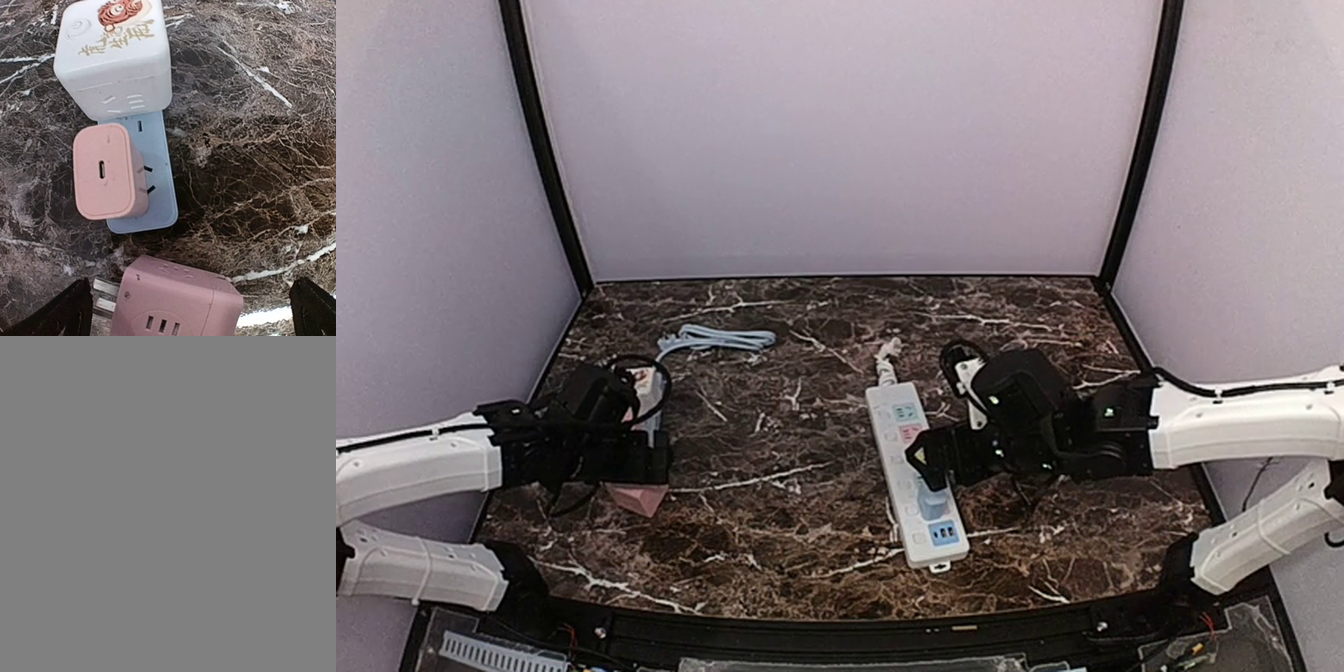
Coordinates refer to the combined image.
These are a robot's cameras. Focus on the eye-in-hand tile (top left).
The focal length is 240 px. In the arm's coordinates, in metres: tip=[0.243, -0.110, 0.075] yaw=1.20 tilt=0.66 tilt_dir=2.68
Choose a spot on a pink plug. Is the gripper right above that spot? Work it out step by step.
Pink plug: at (107, 171)
Going straight down, the gripper lands at: (193, 291)
Error right in the picture: about -0.037 m
Error up in the picture: about 0.054 m
Picture right, in the arm's axes = (cos(yaw), sin(yaw)) = (cos(1.20), sin(1.20)) = (0.362, 0.932)
Picture up, in the arm's axes = (-sin(yaw), cos(yaw)) = (-0.932, 0.362)
Move = error right * picture right + error up * picture up = -0.037 * (0.362, 0.932) + 0.054 * (-0.932, 0.362) = (-0.064, -0.015) m
New position = tip + move = (0.243, -0.110) + (-0.064, -0.015) = (0.179, -0.125) m
Distance to move = sqrt((-0.064)^2 + (-0.015)^2) = 0.066 m
Lined up (within 0.02 m)? 0.066 >= 0.02, so no
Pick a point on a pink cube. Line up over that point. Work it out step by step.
Pink cube: at (181, 297)
Going straight down, the gripper lands at: (193, 291)
Error right in the picture: about -0.006 m
Error up in the picture: about -0.002 m
Picture right, in the arm's axes = (cos(yaw), sin(yaw)) = (cos(1.20), sin(1.20)) = (0.362, 0.932)
Picture up, in the arm's axes = (-sin(yaw), cos(yaw)) = (-0.932, 0.362)
Move = error right * picture right + error up * picture up = -0.006 * (0.362, 0.932) + (-0.002) * (-0.932, 0.362) = (0.000, -0.006) m
New position = tip + move = (0.243, -0.110) + (0.000, -0.006) = (0.243, -0.116) m
Distance to move = sqrt(0.000^2 + (-0.006)^2) = 0.006 m
Lined up to begin with (within 0.02 m)? 0.006 < 0.02, so yes
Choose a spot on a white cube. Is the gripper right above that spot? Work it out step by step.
White cube: at (114, 57)
Going straight down, the gripper lands at: (193, 291)
Error right in the picture: about -0.034 m
Error up in the picture: about 0.102 m
Picture right, in the arm's axes = (cos(yaw), sin(yaw)) = (cos(1.20), sin(1.20)) = (0.362, 0.932)
Picture up, in the arm's axes = (-sin(yaw), cos(yaw)) = (-0.932, 0.362)
Move = error right * picture right + error up * picture up = -0.034 * (0.362, 0.932) + 0.102 * (-0.932, 0.362) = (-0.107, 0.005) m
New position = tip + move = (0.243, -0.110) + (-0.107, 0.005) = (0.136, -0.105) m
Distance to move = sqrt((-0.107)^2 + 0.005^2) = 0.107 m
Lined up (within 0.02 m)? 0.107 >= 0.02, so no
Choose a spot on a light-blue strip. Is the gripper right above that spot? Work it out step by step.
Light-blue strip: at (160, 206)
Going straight down, the gripper lands at: (193, 291)
Error right in the picture: about -0.017 m
Error up in the picture: about 0.043 m
Picture right, in the arm's axes = (cos(yaw), sin(yaw)) = (cos(1.20), sin(1.20)) = (0.362, 0.932)
Picture up, in the arm's axes = (-sin(yaw), cos(yaw)) = (-0.932, 0.362)
Move = error right * picture right + error up * picture up = -0.017 * (0.362, 0.932) + 0.043 * (-0.932, 0.362) = (-0.046, 0.000) m
New position = tip + move = (0.243, -0.110) + (-0.046, 0.000) = (0.197, -0.110) m
Distance to move = sqrt((-0.046)^2 + 0.000^2) = 0.046 m
Lined up (within 0.02 m)? 0.046 >= 0.02, so no
